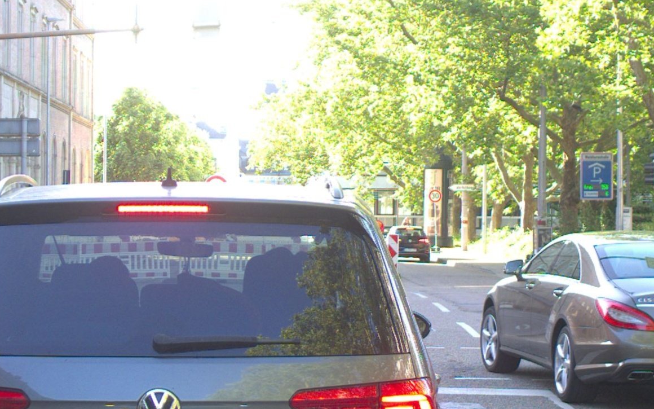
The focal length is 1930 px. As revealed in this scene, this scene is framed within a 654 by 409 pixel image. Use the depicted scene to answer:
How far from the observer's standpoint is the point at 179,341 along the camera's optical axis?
5.32 meters

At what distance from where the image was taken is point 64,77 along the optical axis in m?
72.4

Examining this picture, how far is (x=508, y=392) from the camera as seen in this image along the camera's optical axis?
16877mm

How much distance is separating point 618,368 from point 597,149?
64.2 metres

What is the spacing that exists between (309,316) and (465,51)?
2198 inches

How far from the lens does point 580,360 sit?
16087 mm

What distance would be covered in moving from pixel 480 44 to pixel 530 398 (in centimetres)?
4374

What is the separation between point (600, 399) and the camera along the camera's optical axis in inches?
620

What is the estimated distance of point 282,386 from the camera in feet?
17.4

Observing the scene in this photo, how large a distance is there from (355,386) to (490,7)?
53.9m

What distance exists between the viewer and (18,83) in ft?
198

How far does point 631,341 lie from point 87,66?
217 ft

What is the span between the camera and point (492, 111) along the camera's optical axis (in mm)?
65876

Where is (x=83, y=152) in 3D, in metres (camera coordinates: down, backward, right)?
(-2.11, -78.82, -9.99)

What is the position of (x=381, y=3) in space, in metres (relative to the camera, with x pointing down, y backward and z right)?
(-6.91, -67.12, 1.89)

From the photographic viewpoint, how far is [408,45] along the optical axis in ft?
221

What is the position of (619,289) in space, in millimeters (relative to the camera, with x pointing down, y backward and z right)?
(662, -15176, 2283)

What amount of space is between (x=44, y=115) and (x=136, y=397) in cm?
6211
